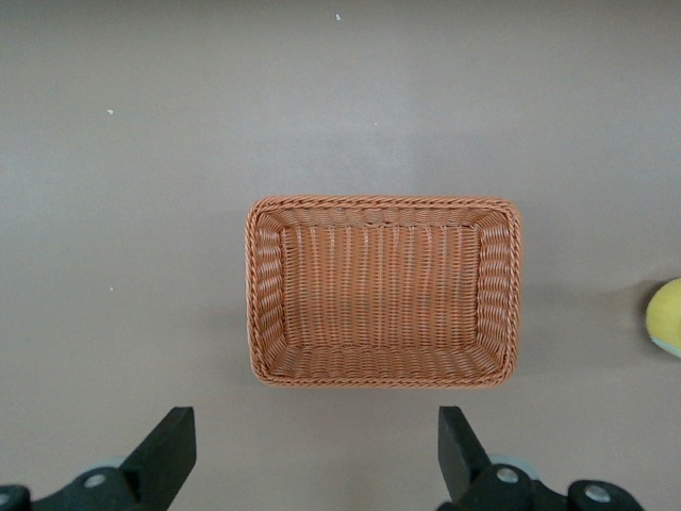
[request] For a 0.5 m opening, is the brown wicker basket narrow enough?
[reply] yes
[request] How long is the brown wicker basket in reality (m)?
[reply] approx. 0.340 m
